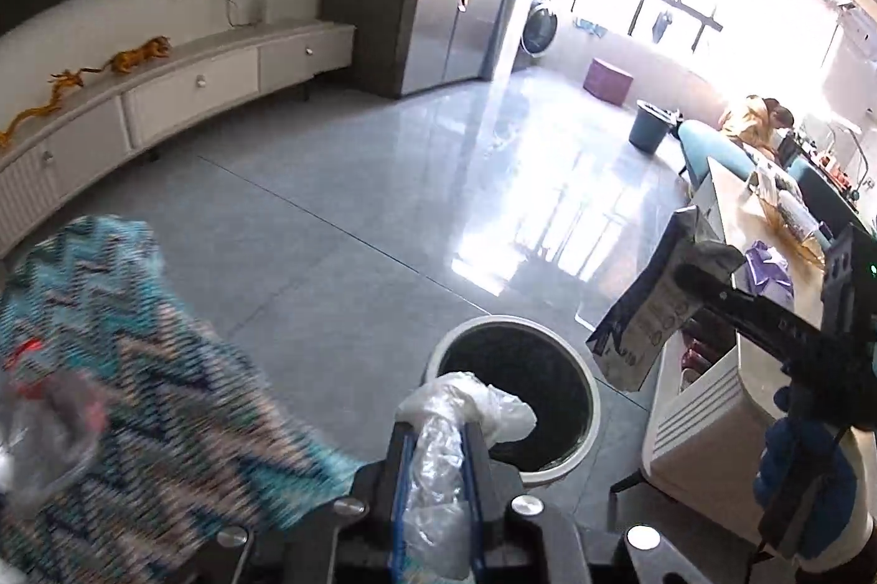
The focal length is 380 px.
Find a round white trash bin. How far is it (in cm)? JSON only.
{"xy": [586, 430], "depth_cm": 48.0}
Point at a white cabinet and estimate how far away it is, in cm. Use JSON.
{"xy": [705, 412], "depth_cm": 49.3}
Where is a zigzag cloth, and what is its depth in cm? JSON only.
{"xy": [193, 412], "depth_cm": 19.1}
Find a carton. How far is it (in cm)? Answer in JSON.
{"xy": [648, 318], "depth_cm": 23.7}
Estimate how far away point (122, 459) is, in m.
0.16
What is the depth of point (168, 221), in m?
0.92
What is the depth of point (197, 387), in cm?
20.0
